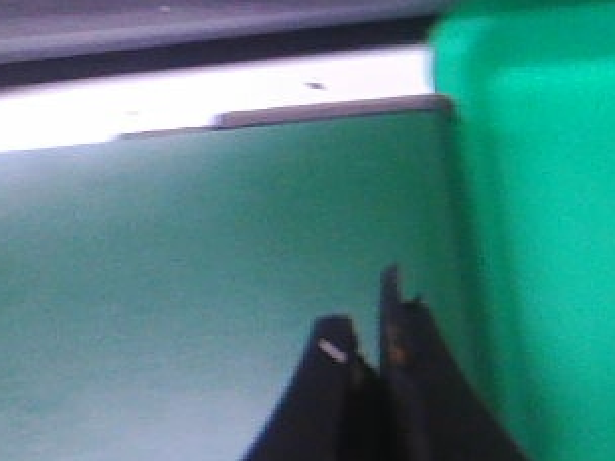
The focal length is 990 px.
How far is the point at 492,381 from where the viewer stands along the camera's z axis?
1.025 ft

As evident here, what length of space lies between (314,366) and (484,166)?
0.288 metres

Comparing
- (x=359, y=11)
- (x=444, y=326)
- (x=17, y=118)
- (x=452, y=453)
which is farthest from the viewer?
(x=17, y=118)

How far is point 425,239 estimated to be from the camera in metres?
0.308

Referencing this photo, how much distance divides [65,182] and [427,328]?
0.772 ft

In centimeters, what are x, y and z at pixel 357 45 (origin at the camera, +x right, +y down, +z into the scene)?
(1.9, -7.1, 37.6)

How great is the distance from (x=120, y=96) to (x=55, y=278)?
0.282 ft

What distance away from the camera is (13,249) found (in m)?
0.320

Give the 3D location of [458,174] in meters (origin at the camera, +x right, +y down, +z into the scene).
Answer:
(0.048, -0.018, 0.318)

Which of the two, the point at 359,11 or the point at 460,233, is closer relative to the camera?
the point at 460,233

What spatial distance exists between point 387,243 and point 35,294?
10.9cm

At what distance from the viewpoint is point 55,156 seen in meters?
0.326

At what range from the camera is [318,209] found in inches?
12.33

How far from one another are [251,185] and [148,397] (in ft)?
0.231

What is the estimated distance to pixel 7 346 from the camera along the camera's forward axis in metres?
0.313

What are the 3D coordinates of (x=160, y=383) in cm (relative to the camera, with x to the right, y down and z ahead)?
(-4.3, 4.5, 30.6)

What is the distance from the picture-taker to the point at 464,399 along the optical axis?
0.301 feet

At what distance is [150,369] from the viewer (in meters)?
0.308

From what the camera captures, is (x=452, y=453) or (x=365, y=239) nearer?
(x=452, y=453)

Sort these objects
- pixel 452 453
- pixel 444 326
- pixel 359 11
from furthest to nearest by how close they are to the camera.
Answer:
pixel 359 11, pixel 444 326, pixel 452 453

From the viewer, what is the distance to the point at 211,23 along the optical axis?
35.1cm

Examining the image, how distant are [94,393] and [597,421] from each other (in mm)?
173
